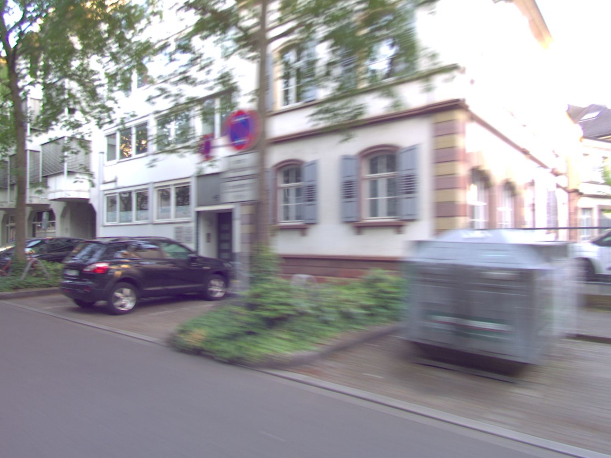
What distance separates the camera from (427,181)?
429 inches

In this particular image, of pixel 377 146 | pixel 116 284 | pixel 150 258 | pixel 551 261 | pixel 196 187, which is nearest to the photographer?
pixel 551 261

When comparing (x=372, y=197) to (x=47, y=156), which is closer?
(x=372, y=197)

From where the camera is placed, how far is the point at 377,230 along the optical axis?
38.3ft

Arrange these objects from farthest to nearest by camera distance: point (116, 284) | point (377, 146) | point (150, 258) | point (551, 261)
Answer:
point (377, 146) > point (150, 258) > point (116, 284) > point (551, 261)

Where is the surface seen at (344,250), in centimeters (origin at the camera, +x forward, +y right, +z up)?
(1223, 104, -58)

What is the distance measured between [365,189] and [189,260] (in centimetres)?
505

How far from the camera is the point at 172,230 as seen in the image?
16.9 m

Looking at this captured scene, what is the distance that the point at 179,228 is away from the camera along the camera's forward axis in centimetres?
1667

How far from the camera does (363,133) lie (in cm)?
1192

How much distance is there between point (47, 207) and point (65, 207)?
2345mm

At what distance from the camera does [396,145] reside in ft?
37.3

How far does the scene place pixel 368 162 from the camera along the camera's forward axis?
1224 centimetres

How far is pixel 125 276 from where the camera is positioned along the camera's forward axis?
352 inches

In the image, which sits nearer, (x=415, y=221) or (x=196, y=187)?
(x=415, y=221)

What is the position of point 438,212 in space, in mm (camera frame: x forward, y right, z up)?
(10654, 3111, 382)

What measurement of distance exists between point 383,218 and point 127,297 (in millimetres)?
6633

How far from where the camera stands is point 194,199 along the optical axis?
65.0ft

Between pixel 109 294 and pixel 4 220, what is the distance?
26.3 m

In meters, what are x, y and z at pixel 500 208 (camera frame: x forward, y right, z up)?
(13.46, 5.71, 0.60)

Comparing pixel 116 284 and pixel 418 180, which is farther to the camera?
pixel 418 180

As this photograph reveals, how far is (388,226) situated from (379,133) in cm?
238

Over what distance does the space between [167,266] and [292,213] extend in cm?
550
